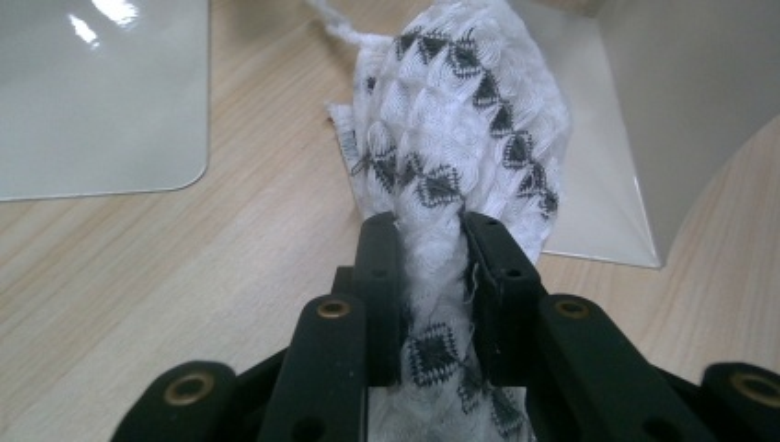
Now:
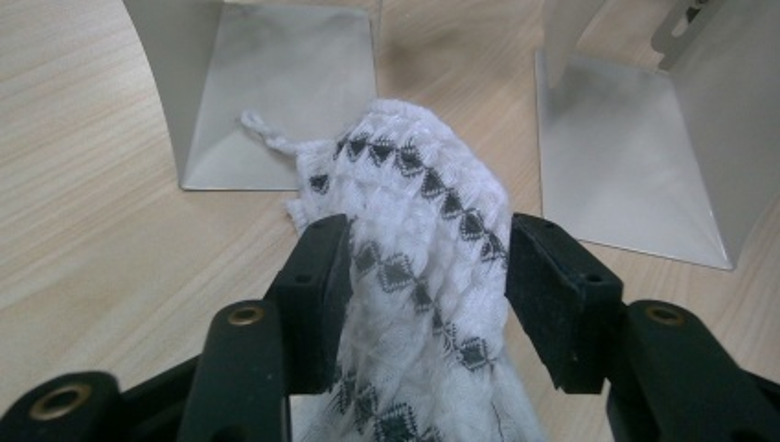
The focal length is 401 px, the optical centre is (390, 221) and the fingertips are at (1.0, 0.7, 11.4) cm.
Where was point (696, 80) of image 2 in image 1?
[625, 27]
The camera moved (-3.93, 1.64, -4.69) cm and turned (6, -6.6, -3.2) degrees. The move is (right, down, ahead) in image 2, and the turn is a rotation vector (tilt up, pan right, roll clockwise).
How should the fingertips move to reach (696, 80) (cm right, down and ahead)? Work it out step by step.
In image 1: (625, 27)
Lens distortion: small
Without the rotation = (625, 27) rotated by (-6, 6.6, 3.2) degrees = (689, 79)
Shift in x = 689 − 696 = -7 px, too small to triangulate
Estimated depth ≈ 22.1 cm
Right of the camera ≈ 17.1 cm
Down from the camera ≈ -7.9 cm
From the fingertips = (right, down, depth) − fingertips = (17.1, -7.9, 22.1) − (1.0, 0.7, 11.4) = (16.1, -8.6, 10.7) cm
Between the fingers? no
